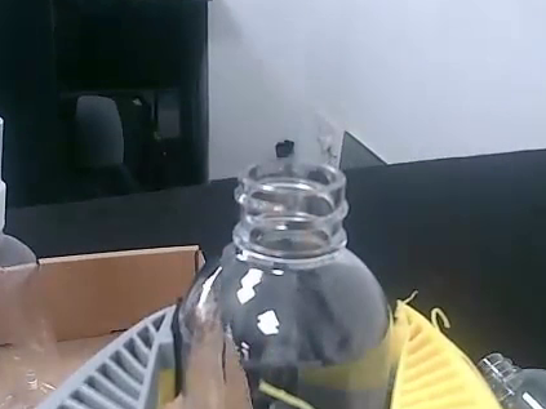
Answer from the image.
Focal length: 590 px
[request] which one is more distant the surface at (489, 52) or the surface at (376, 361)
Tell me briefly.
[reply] The surface at (489, 52).
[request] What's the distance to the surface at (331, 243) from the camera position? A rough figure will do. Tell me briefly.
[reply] About 10 cm.
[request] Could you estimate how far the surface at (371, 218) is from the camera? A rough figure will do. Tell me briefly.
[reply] It's roughly 53 cm from the lens.
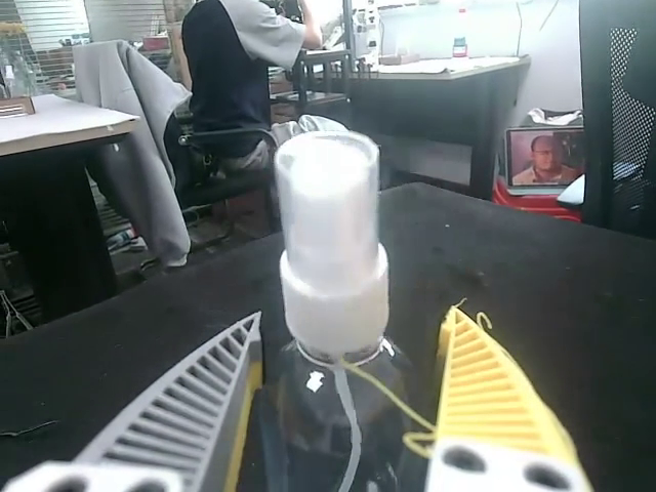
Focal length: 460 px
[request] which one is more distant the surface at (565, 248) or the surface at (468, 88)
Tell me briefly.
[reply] The surface at (468, 88).
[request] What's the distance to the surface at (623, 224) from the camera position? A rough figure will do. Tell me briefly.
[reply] About 62 cm.
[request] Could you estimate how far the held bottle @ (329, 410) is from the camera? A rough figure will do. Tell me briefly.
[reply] It's roughly 11 cm from the lens.
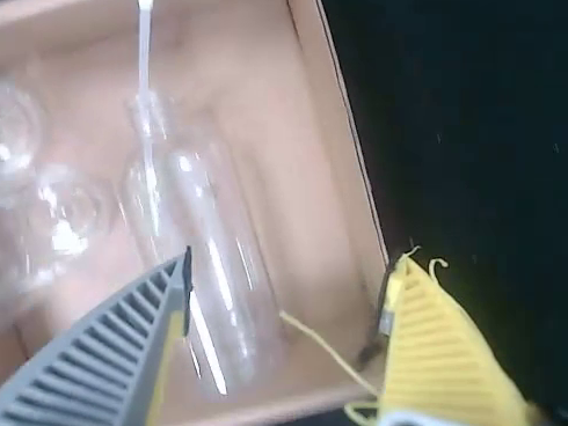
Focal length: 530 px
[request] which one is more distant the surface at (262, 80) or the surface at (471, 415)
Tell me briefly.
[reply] The surface at (262, 80).
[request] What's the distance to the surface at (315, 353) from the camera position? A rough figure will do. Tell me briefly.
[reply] About 21 cm.
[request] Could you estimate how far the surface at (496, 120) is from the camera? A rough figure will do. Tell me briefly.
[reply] It's roughly 22 cm from the lens.
